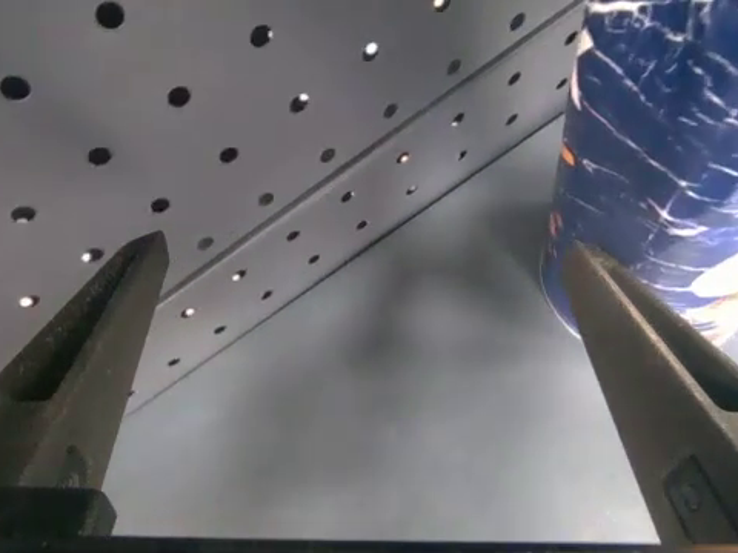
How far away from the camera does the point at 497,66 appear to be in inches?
6.98

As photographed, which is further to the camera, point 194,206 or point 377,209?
point 377,209

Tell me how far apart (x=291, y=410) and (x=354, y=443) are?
29mm

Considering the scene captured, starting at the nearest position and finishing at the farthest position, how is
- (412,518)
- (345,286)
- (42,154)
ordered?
(42,154)
(412,518)
(345,286)

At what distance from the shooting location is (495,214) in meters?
0.218

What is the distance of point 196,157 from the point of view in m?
0.136

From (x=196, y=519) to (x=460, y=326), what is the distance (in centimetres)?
13.2

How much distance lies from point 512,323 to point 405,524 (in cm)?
8.5

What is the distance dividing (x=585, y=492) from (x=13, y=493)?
171 mm

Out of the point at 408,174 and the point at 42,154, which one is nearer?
the point at 42,154

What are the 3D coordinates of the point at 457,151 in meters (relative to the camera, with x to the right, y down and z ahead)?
(0.035, -0.050, 0.204)

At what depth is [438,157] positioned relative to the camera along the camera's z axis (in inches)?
7.85

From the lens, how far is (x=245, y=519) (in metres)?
0.192

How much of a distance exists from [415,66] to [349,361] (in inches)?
4.47

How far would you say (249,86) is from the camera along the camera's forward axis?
0.421 ft

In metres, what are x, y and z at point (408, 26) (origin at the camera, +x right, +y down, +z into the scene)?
(0.011, -0.070, 0.143)

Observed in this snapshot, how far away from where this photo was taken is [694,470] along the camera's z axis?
8.6cm

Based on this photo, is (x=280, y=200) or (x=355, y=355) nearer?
(x=280, y=200)

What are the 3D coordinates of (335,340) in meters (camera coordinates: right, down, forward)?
(-0.014, 0.027, 0.212)

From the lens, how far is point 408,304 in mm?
211

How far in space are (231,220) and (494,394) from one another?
0.115 metres

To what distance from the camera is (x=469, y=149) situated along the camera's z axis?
20.8 cm

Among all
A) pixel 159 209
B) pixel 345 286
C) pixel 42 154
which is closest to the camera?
pixel 42 154
